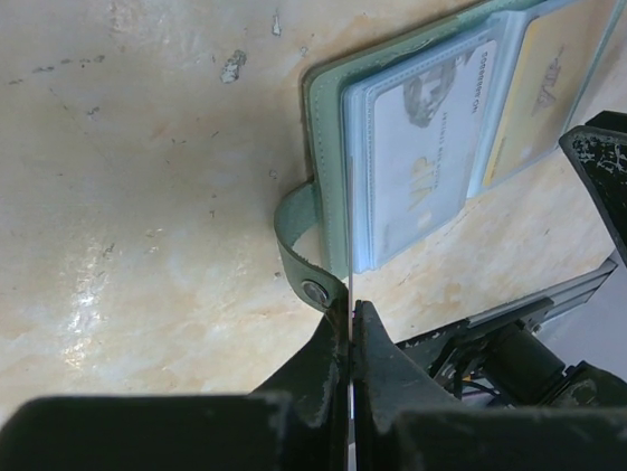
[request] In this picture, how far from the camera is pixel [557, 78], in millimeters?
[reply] ~201 mm.
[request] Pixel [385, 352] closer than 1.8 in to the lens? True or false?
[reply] False.
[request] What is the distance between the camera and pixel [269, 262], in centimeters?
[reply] ~18.6 cm.
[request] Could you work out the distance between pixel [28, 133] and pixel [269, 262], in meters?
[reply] ~0.095 m.
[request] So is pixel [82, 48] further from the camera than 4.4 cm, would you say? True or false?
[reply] True.
